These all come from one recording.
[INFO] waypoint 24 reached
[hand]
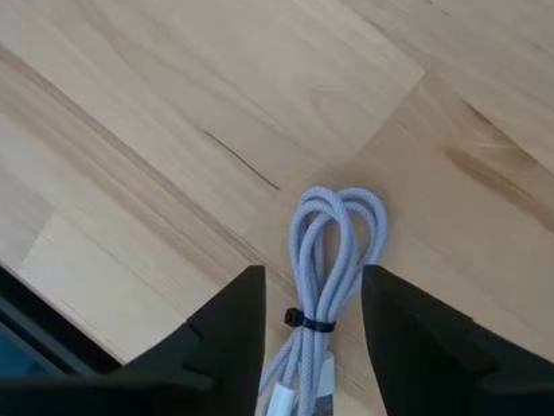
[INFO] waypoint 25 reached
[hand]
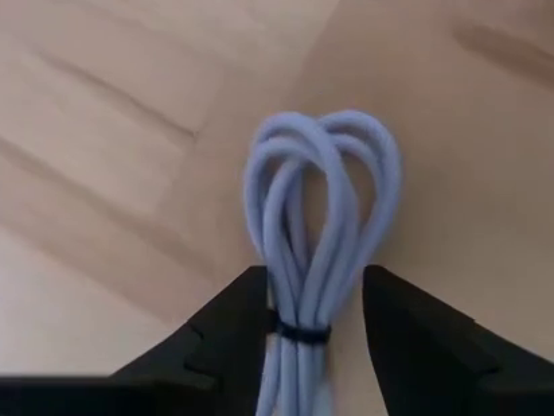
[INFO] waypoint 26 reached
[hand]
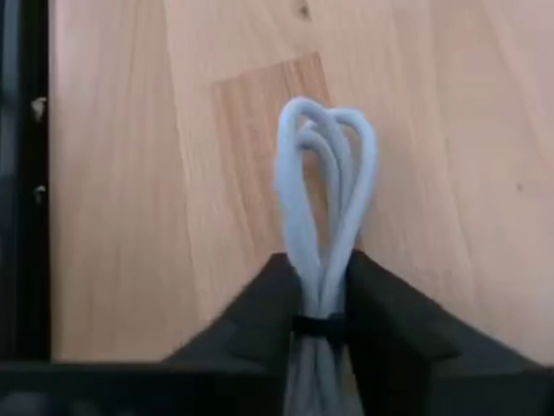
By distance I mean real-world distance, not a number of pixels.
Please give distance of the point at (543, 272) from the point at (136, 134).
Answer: around 103 mm
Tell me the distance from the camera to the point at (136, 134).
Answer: around 120 mm
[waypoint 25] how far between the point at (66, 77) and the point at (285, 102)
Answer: around 57 mm
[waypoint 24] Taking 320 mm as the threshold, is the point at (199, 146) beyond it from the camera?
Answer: no
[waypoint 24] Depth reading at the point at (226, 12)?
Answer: around 161 mm
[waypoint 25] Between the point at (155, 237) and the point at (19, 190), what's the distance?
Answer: around 41 mm
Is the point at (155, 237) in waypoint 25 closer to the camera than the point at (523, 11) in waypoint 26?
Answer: no
